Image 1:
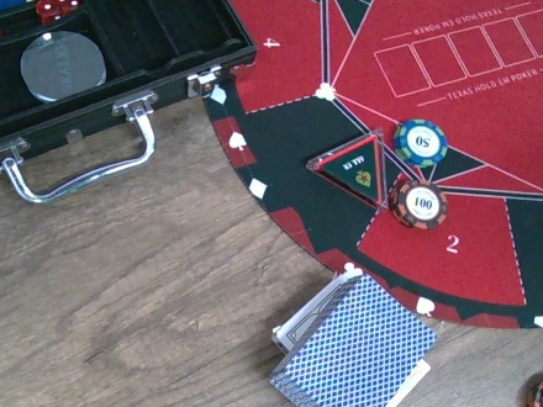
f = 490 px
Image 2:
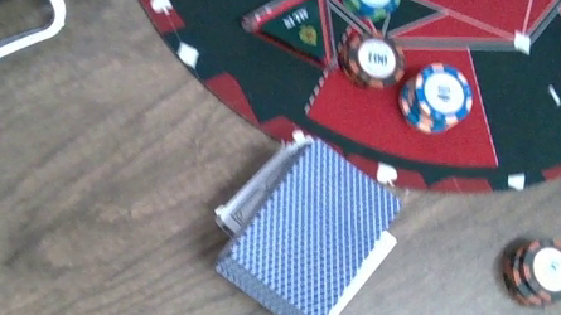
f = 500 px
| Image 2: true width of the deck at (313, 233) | 3.5 in |
